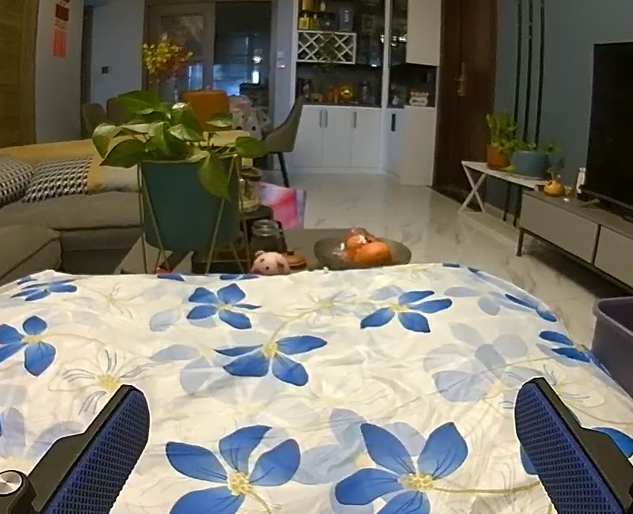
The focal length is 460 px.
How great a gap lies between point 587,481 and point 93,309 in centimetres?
48.1

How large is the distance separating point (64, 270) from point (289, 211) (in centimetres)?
114.6

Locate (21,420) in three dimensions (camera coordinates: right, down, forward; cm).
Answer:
(-22.2, 12.0, 27.1)

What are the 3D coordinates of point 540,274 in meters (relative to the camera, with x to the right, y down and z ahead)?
(1.146, 0.087, 2.132)

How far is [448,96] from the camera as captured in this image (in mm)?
4121

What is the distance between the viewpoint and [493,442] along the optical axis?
0.27 m

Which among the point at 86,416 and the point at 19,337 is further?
the point at 19,337

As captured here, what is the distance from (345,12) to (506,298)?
191.47 inches

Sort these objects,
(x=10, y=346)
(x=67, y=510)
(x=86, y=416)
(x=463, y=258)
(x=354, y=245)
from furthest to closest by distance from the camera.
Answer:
(x=463, y=258)
(x=354, y=245)
(x=10, y=346)
(x=86, y=416)
(x=67, y=510)

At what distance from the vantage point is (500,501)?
8.93 inches

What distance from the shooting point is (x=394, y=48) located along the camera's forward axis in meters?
4.50

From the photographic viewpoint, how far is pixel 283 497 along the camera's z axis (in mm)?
252

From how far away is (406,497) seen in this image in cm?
24.9

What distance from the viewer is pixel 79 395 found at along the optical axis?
31.3 cm

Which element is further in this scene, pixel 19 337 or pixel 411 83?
pixel 411 83

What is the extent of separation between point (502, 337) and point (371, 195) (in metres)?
3.57

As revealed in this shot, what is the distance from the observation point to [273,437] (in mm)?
302

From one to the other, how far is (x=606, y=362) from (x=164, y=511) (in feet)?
1.39

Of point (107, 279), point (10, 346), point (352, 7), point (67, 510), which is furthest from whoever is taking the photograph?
point (352, 7)

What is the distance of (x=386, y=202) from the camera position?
11.900 ft

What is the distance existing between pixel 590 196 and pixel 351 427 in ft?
7.54

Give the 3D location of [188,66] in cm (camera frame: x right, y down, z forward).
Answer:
(-143.8, -211.2, 460.3)
